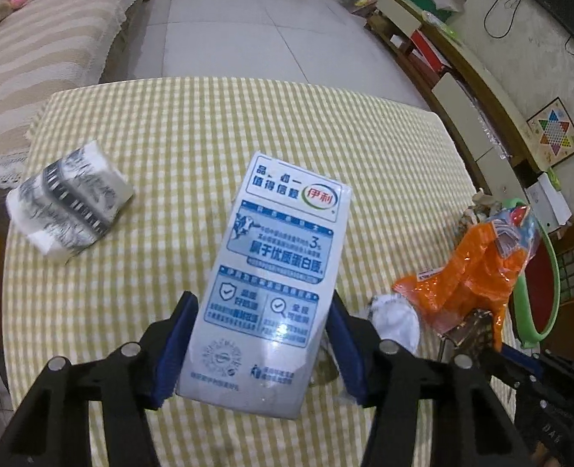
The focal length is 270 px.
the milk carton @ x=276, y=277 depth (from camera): 4.3 in.
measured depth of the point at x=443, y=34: 37.7 in.
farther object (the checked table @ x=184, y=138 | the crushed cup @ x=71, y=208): The checked table.
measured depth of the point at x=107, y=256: 6.2 in.
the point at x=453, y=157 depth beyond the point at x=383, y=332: 7.5 in.
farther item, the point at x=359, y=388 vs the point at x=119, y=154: The point at x=119, y=154.
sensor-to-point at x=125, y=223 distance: 6.6 in.
